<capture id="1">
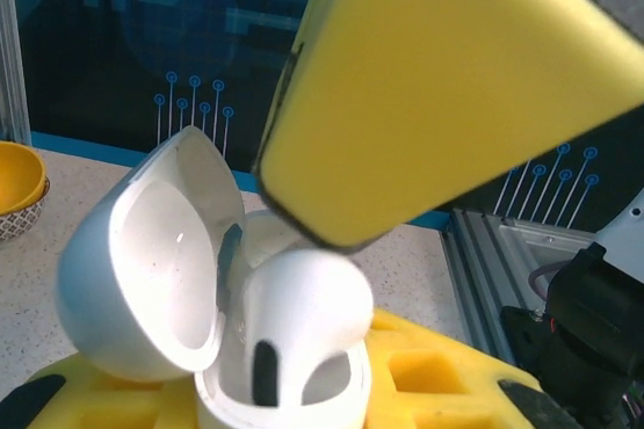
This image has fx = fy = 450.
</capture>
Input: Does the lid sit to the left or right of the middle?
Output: Left.
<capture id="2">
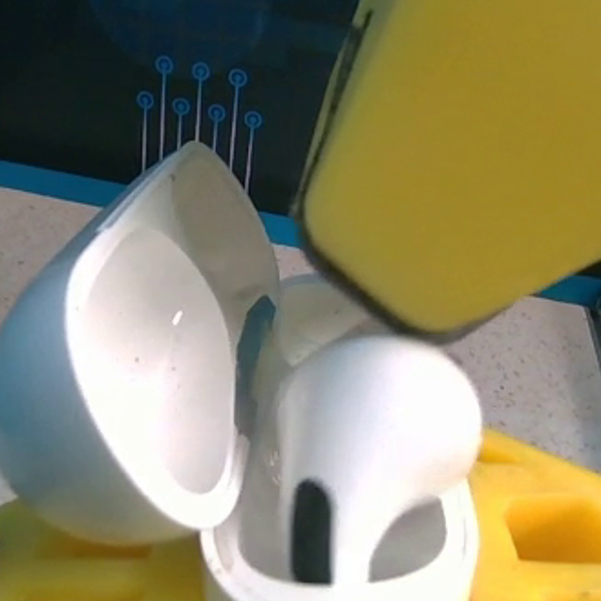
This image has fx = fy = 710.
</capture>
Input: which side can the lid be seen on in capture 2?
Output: Left.
